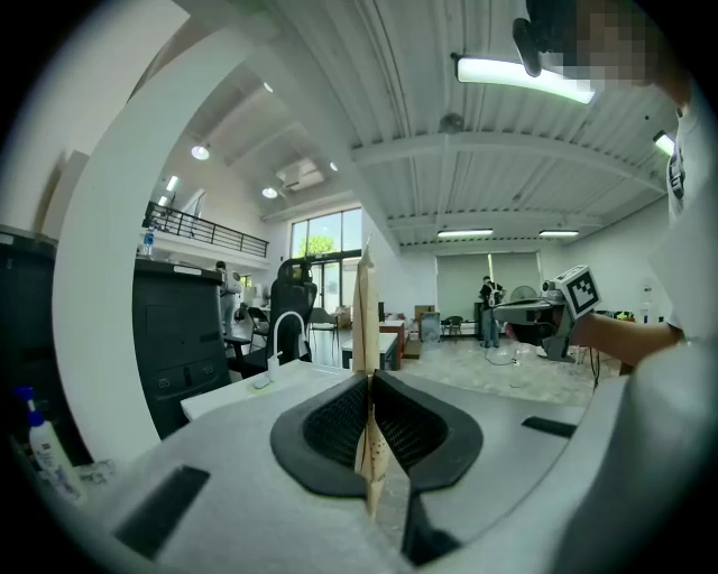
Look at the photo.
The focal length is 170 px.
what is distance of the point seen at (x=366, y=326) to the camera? about 0.11 m
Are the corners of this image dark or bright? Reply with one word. Dark
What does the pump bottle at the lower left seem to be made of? Plastic, by the look of it
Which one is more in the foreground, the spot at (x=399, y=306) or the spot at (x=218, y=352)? the spot at (x=218, y=352)
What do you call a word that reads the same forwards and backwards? A palindrome
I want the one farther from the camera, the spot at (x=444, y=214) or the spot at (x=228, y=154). the spot at (x=228, y=154)
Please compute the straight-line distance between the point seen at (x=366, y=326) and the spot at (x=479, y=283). about 5.70 m
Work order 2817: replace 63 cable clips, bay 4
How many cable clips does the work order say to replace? 63 cable clips
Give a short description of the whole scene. This is a wide, fisheye view of a bright indoor workspace with white walls, a high ribbed ceiling and a railed upper level. Black gripper jaws are in the foreground with a thin tan object between them, and tables, chairs and a few people are farther back. A person close to the camera on the right has a hand by a device with a black-and-white square marker.
